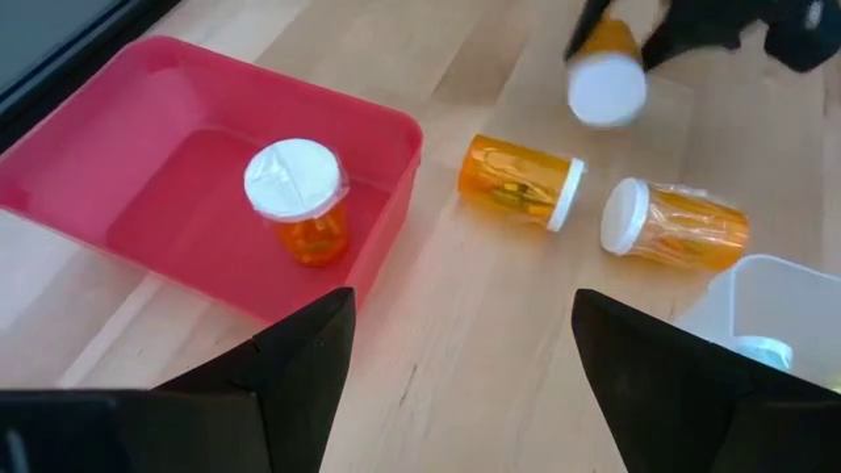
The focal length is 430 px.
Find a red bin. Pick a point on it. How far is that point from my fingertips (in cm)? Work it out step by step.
Where the fingertips would meet: pixel (463, 315), depth ≈ 11.0 cm
Red bin: pixel (157, 107), depth ≈ 26.8 cm
Forward = object depth − fingertip depth = 26.8 − 11.0 = 15.8 cm
Right of the fingertips ≈ -18.0 cm
Down from the fingertips ≈ -10.4 cm
Straight-line distance = √(forward² + right² + down²) = √(15.8² + (-18.0)² + (-10.4)²) = 26.1 cm
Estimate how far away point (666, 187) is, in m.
0.248
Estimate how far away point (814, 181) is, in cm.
30.1
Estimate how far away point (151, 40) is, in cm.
24.4
